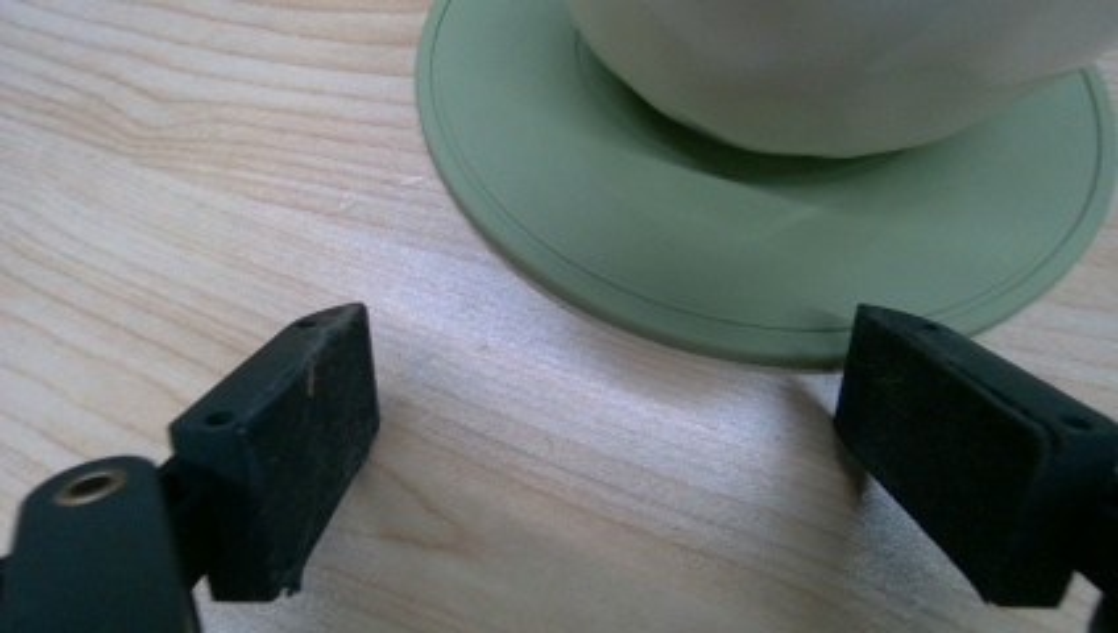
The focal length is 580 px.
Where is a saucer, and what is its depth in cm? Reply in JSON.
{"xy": [739, 251], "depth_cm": 11.1}
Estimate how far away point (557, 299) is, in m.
0.111
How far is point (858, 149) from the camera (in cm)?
9.7
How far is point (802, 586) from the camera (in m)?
0.088
